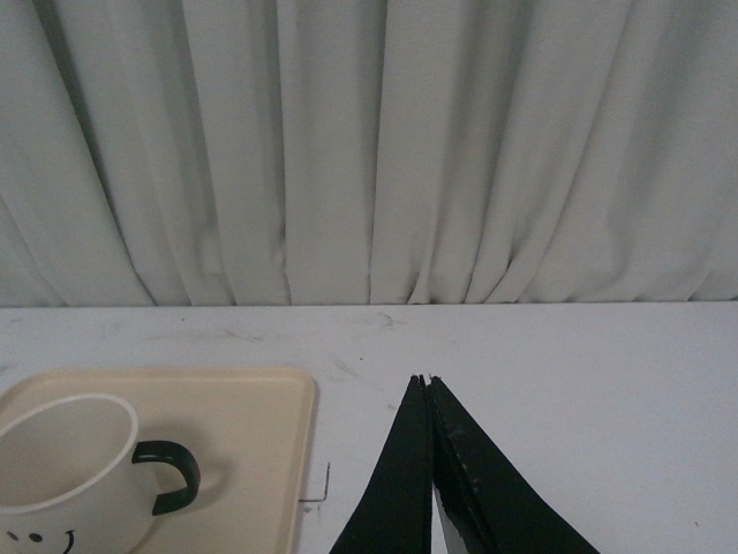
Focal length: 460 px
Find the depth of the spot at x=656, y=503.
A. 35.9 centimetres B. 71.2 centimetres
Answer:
A
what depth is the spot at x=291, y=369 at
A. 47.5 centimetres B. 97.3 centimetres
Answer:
A
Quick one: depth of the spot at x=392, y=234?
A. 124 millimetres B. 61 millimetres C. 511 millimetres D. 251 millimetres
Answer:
C
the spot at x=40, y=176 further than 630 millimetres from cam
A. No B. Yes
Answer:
A
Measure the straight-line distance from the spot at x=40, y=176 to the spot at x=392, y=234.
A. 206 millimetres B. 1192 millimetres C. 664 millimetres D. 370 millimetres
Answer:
D
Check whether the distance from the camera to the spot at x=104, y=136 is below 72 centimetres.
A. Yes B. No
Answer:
A
